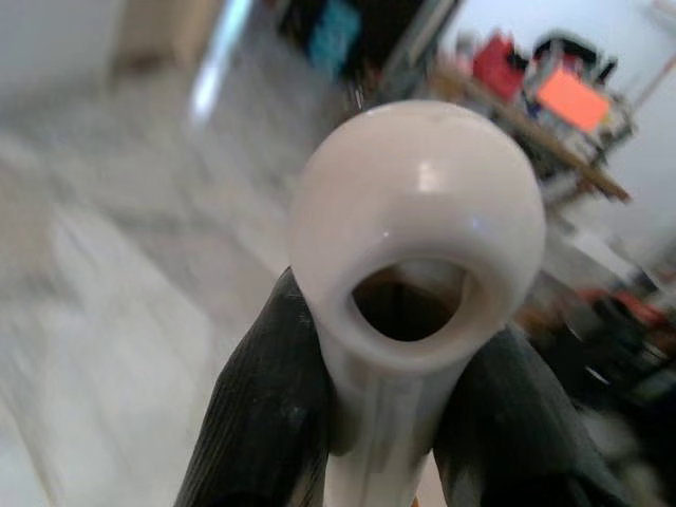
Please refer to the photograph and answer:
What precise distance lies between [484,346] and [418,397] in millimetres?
15

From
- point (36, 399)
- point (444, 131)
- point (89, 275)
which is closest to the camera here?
point (444, 131)

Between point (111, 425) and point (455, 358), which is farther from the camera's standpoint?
point (111, 425)

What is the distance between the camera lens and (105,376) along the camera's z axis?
2.718 ft

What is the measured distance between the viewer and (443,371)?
60mm

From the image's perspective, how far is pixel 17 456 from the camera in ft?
2.25

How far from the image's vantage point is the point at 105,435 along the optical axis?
2.524ft

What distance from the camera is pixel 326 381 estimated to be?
0.206 ft

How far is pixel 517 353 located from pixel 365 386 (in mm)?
26

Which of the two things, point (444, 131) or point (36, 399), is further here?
point (36, 399)

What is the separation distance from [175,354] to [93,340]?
0.533ft

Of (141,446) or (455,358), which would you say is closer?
(455,358)

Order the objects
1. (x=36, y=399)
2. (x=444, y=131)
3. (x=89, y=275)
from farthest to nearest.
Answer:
(x=89, y=275)
(x=36, y=399)
(x=444, y=131)

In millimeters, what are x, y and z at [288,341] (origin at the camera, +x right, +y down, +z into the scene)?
(-8, 13, 64)

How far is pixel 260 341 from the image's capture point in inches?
2.55

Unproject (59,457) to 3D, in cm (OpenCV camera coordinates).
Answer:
(-47.5, 34.2, 71.4)

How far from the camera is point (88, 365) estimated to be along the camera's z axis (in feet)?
2.71

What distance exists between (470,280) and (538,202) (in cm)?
1.4

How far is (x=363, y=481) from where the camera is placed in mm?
83

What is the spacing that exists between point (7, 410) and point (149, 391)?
22.3 cm

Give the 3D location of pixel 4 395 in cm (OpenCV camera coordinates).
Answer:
(-58.3, 24.3, 73.3)

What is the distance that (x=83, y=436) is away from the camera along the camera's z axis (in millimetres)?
753

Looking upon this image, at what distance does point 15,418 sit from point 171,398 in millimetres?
253
